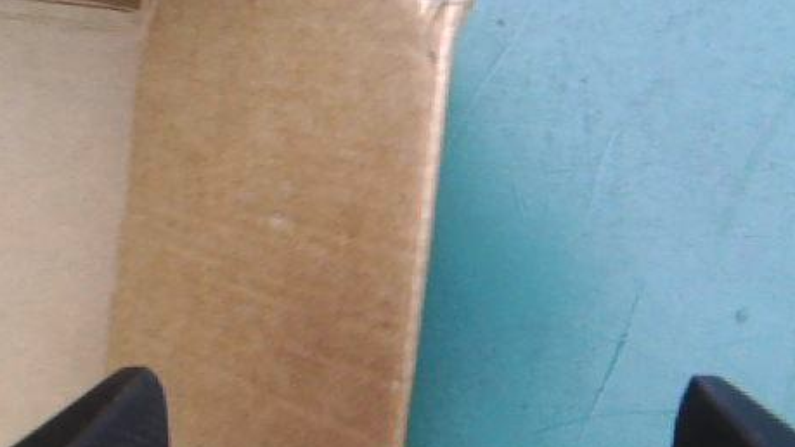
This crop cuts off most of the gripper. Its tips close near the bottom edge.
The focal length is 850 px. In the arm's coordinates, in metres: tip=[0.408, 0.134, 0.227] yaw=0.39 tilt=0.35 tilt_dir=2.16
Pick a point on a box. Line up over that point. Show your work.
Box: at (87, 191)
Spot straight below the gripper: (446, 302)
Offset right in the picture ≈ -0.112 m
Offset up in the picture ≈ 0.033 m
Picture right, in the arm's axes = (cos(yaw), sin(yaw)) = (cos(0.39), sin(0.39)) = (0.925, 0.380)
Picture up, in the arm's axes = (-sin(yaw), cos(yaw)) = (-0.380, 0.925)
Move = offset right · picture right + offset up · picture up = -0.112 · (0.925, 0.380) + 0.033 · (-0.380, 0.925) = (-0.116, -0.012) m
New position = tip + move = (0.408, 0.134) + (-0.116, -0.012) = (0.292, 0.122) m
Distance to move = √((-0.116)² + (-0.012)²) = 0.117 m
Lined up already (within 0.02 m)? 0.117 ≥ 0.02, so no
